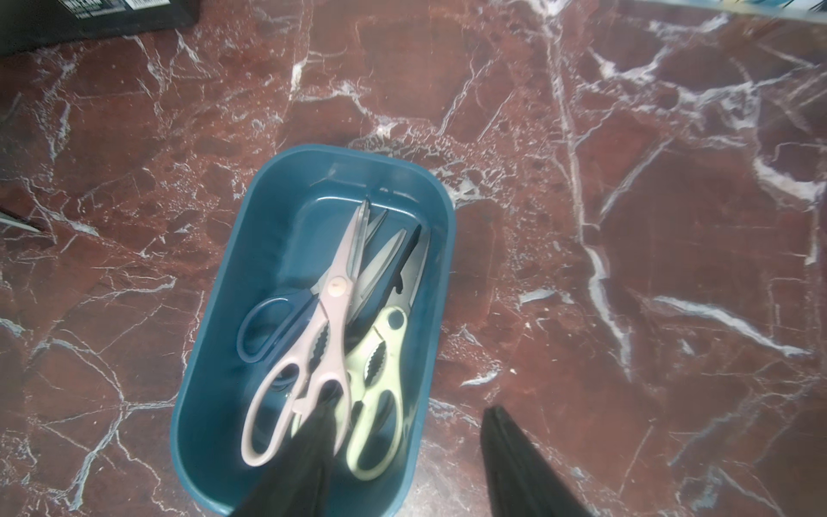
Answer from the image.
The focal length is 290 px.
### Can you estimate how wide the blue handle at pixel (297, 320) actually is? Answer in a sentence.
The span of the blue handle at pixel (297, 320) from edge to edge is 0.044 m.

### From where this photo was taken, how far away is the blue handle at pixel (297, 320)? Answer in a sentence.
The blue handle at pixel (297, 320) is at a depth of 0.241 m.

